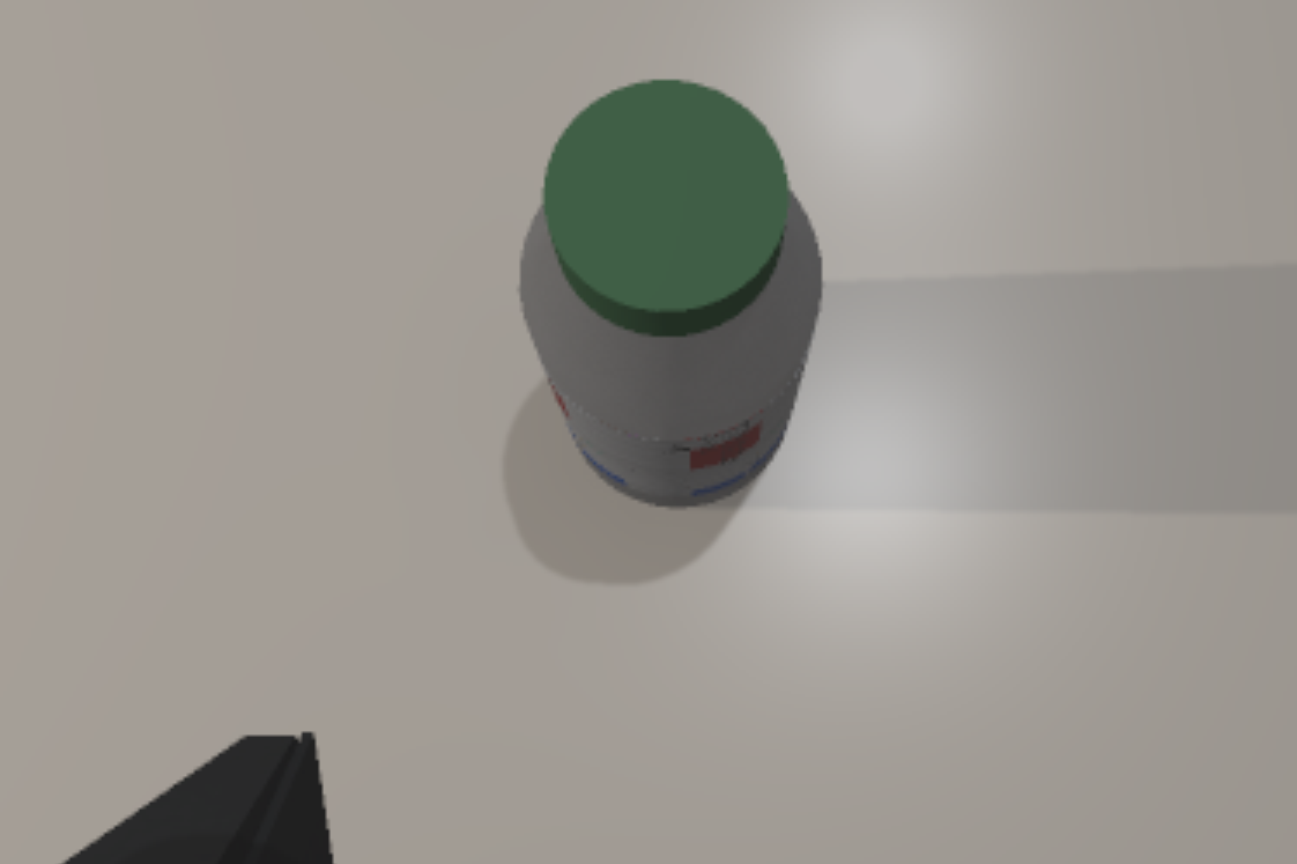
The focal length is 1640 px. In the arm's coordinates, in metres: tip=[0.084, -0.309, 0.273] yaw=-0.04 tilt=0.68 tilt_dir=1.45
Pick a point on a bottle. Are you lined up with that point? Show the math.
Bottle: at (671, 289)
Going straight down, the gripper lands at: (795, 773)
Offset right in the picture ≈ -0.022 m
Offset up in the picture ≈ 0.058 m
Picture right, in the arm's axes = (cos(yaw), sin(yaw)) = (cos(-0.04), sin(-0.04)) = (0.999, -0.040)
Picture up, in the arm's axes = (-sin(yaw), cos(yaw)) = (0.040, 0.999)
Move = offset right × picture right + offset up × picture up = -0.022 × (0.999, -0.040) + 0.058 × (0.040, 0.999) = (-0.020, 0.059) m
New position = tip + move = (0.084, -0.309) + (-0.020, 0.059) = (0.064, -0.250) m
Length of the move = √((-0.020)² + 0.059²) = 0.062 m
Lined up (within 0.02 m)? 0.062 ≥ 0.02, so no
